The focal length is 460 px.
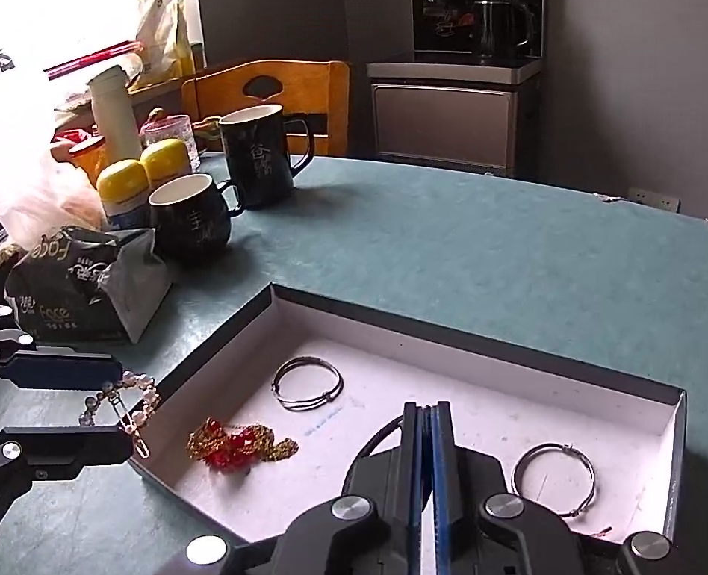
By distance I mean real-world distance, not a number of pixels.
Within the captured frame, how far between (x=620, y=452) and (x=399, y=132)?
1076 mm

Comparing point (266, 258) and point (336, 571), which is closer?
point (336, 571)

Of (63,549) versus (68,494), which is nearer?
(63,549)

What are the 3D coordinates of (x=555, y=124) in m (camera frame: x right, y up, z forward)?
(0.606, 0.515, 1.261)

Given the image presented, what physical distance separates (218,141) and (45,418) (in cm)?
60.9

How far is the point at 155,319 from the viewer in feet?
1.322

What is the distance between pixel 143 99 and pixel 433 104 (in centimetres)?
70.4

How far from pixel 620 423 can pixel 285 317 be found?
0.252 metres

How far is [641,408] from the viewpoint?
22.4 centimetres

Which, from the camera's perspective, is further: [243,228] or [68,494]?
[243,228]

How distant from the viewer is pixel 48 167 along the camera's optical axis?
0.414m

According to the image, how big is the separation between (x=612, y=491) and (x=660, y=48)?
1299 millimetres

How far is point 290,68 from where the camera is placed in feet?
2.609

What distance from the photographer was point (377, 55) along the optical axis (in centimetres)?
146.4

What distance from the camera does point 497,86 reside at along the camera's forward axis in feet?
3.235

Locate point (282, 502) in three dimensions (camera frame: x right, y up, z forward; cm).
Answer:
(-4.3, -11.8, 23.4)

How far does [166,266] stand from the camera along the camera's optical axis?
0.461 metres

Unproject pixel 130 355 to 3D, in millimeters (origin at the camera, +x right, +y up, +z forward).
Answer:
(-196, -56, 363)

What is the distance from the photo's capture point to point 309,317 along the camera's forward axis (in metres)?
0.342

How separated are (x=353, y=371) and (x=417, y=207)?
262 millimetres

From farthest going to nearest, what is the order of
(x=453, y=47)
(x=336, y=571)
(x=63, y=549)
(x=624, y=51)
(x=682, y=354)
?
(x=453, y=47) → (x=624, y=51) → (x=682, y=354) → (x=63, y=549) → (x=336, y=571)

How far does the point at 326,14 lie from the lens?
1363 mm

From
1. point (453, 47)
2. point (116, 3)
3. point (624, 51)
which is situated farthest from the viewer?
point (453, 47)
